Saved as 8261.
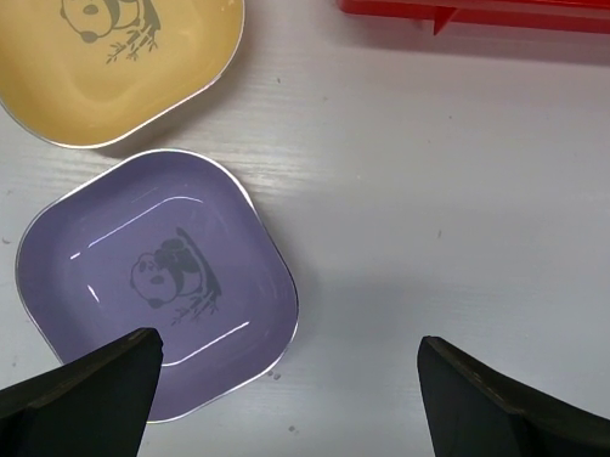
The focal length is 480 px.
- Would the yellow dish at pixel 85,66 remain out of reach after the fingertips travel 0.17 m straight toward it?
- Yes
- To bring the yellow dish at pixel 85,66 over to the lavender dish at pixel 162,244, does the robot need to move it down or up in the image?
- Down
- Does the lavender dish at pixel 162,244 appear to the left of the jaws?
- Yes
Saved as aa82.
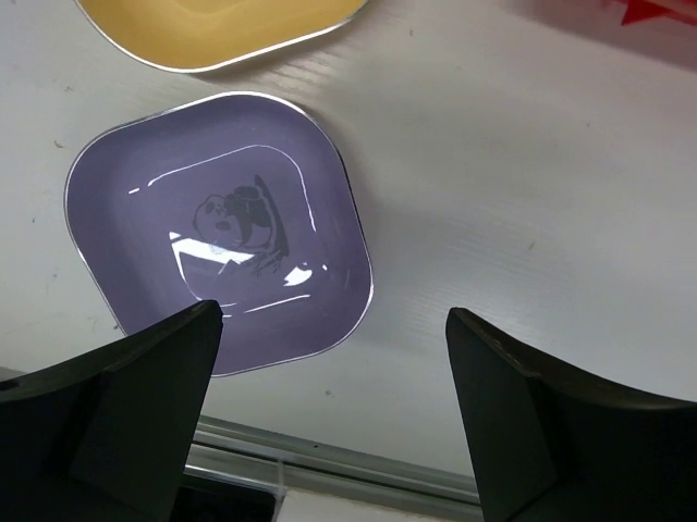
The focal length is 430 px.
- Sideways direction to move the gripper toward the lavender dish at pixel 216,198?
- Left
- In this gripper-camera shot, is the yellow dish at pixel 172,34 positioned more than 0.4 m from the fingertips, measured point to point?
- No
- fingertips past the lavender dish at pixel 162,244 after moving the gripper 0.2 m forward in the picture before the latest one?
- Yes
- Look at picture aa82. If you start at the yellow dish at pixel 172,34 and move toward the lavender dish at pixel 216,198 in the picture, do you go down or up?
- Down
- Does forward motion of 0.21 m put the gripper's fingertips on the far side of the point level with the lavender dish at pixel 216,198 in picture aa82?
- Yes
